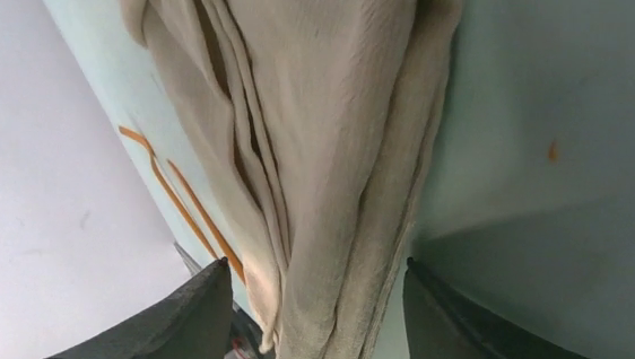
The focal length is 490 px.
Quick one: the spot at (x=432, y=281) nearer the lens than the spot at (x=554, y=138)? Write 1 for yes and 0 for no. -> 0
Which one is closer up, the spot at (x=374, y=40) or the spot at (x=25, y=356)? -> spot at (x=374, y=40)
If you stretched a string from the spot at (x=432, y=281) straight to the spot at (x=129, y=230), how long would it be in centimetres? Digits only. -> 86.7
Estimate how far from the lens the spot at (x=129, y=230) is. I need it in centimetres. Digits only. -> 89.8
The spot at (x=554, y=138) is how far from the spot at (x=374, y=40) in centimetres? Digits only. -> 3.6
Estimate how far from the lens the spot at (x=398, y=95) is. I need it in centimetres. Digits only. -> 9.4
